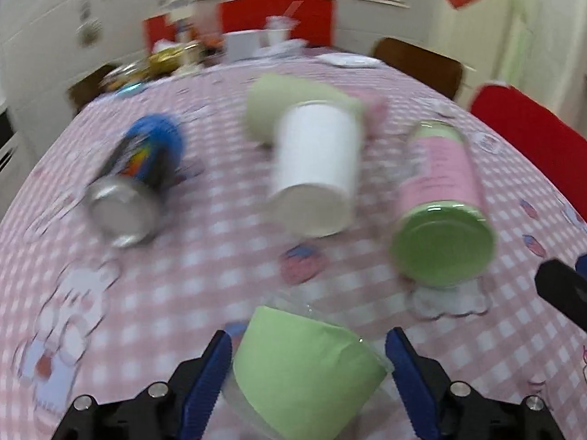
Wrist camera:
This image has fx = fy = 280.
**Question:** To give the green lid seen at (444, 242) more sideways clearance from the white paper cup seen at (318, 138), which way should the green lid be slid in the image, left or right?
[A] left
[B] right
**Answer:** B

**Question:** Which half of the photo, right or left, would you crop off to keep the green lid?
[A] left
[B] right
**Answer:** A

